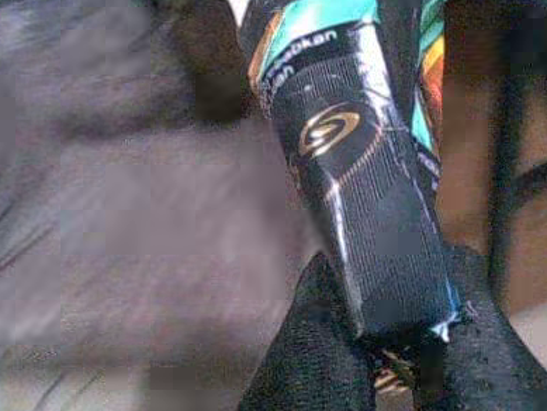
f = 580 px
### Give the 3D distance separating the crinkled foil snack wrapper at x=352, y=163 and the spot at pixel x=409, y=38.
3.3 centimeters

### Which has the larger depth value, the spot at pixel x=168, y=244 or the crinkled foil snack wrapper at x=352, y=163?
the spot at pixel x=168, y=244

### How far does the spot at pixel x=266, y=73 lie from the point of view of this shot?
9.7 centimeters

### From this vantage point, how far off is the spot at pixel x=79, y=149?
89.3 centimeters

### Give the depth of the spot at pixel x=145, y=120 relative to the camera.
99.3 centimeters

